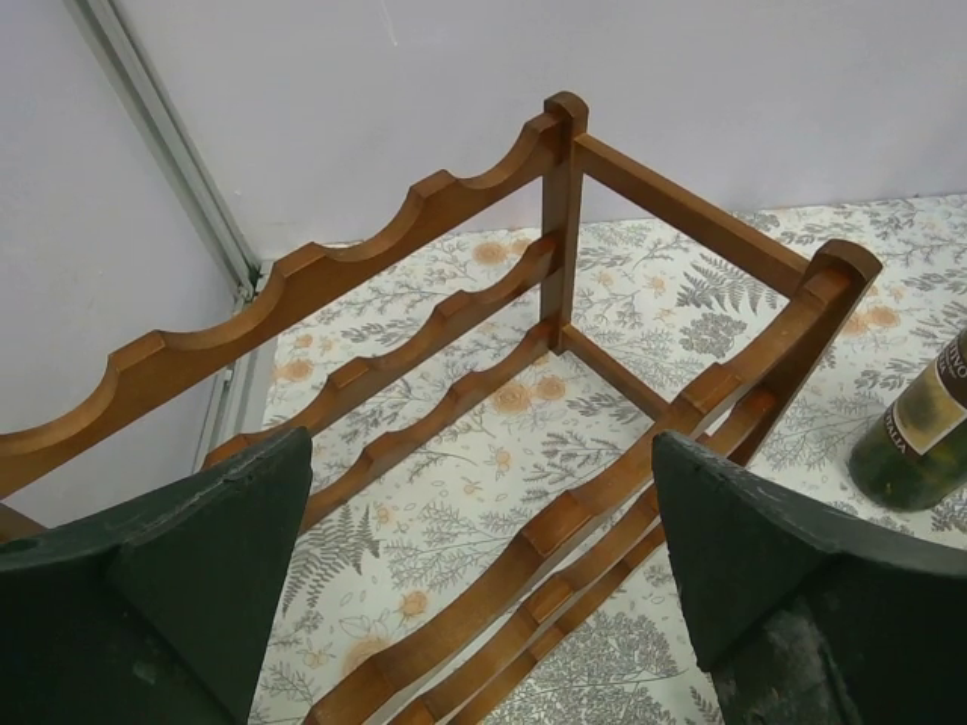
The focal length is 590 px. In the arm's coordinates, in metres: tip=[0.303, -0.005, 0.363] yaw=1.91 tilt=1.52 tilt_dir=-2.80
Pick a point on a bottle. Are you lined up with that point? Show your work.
Bottle: pixel (908, 461)
Where the gripper would land, going straight down: (497, 581)
Error right in the picture ≈ 0.303 m
Error up in the picture ≈ 0.137 m
Picture right, in the arm's axes = (cos(yaw), sin(yaw)) = (cos(1.91), sin(1.91)) = (-0.333, 0.943)
Picture up, in the arm's axes = (-sin(yaw), cos(yaw)) = (-0.943, -0.333)
Move = error right × picture right + error up × picture up = 0.303 × (-0.333, 0.943) + 0.137 × (-0.943, -0.333) = (-0.230, 0.240) m
Goal = tip + move = (0.303, -0.005) + (-0.230, 0.240) = (0.073, 0.235) m
Distance to move = √((-0.230)² + 0.240²) = 0.332 m
Lined up (within 0.02 m)? 0.332 ≥ 0.02, so no
